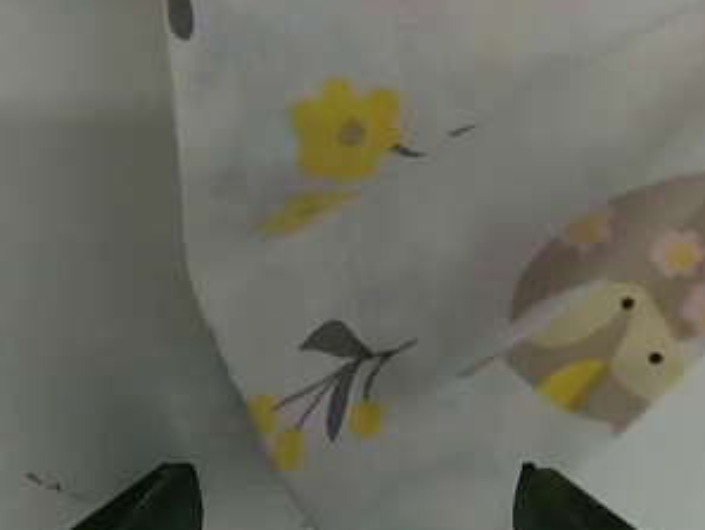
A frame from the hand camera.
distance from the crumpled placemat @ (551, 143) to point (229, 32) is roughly 5.7 cm
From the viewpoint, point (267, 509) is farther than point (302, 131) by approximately 3.1 cm.
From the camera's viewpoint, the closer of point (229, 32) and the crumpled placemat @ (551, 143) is point (229, 32).
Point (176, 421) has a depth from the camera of 14.2 cm.
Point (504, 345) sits 16.2 cm from the camera.
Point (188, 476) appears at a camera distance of 14.2 cm.
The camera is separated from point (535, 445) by 17.5 cm.
